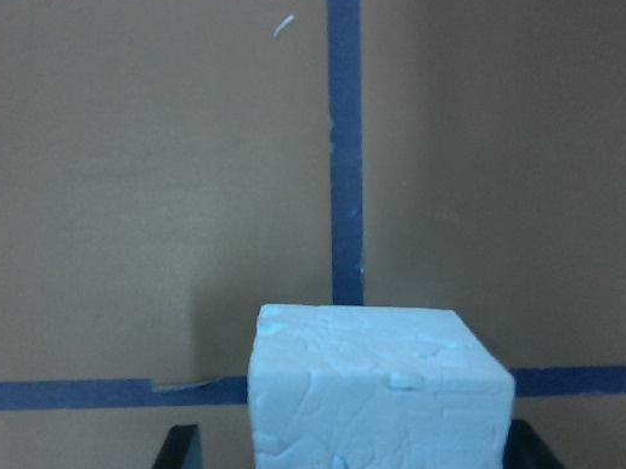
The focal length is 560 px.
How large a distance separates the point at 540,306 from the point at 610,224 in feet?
0.113

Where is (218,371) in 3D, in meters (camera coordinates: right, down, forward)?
(-0.031, 0.045, 0.185)

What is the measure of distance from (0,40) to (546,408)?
210 mm

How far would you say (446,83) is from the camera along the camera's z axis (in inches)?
6.80

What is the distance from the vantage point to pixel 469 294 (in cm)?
18.3

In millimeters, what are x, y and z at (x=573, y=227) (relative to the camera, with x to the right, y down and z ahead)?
(83, -2, 181)

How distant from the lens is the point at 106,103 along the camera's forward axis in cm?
17.2

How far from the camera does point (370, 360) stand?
0.132 metres

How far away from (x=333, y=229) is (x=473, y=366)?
0.065 m

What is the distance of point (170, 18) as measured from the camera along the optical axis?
168 millimetres

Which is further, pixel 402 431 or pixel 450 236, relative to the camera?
pixel 450 236

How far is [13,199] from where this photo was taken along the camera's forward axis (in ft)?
0.575

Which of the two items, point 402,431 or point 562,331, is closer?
point 402,431

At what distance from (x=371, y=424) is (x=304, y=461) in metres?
0.017

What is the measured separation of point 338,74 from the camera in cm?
17.2

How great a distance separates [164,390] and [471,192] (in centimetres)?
11.9

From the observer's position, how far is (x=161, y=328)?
0.599ft

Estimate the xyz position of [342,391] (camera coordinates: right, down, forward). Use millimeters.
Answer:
(7, 35, 126)

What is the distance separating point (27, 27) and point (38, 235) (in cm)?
6.3

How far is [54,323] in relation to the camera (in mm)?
182

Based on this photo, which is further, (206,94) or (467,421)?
(206,94)
